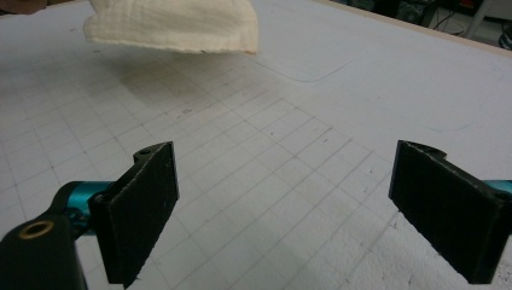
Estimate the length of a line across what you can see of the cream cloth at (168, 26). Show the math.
True size ≈ 14.7 cm
Opposite edges: (83, 26), (257, 26)
Apparent size = 257 - 83 = 174 px
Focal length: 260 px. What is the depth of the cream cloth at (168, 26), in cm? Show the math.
Depth = focal length × true size / apparent size = 260 × 14.7 / 174 = 22.0 cm
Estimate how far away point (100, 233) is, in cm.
6.2
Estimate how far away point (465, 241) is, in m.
0.068
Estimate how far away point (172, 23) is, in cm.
21.5
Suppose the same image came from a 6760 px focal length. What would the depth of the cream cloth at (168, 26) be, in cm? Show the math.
Depth = focal length × true size / apparent size = 6760 × 14.7 / 174 = 571.1 cm
